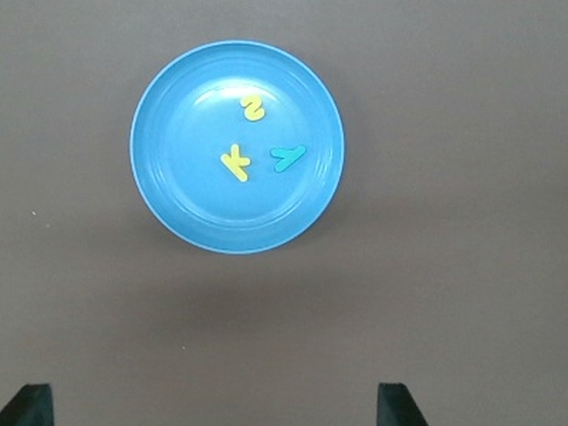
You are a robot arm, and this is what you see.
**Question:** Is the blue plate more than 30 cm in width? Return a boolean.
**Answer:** False

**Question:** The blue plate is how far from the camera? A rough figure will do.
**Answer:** The estimated depth of the blue plate from the camera is 52 cm.

